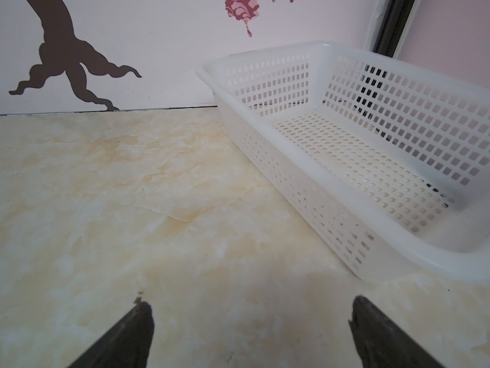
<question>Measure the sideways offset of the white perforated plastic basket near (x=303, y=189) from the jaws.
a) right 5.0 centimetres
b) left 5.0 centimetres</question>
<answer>a</answer>
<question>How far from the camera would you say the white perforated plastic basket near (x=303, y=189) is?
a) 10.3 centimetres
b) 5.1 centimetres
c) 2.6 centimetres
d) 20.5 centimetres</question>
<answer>d</answer>
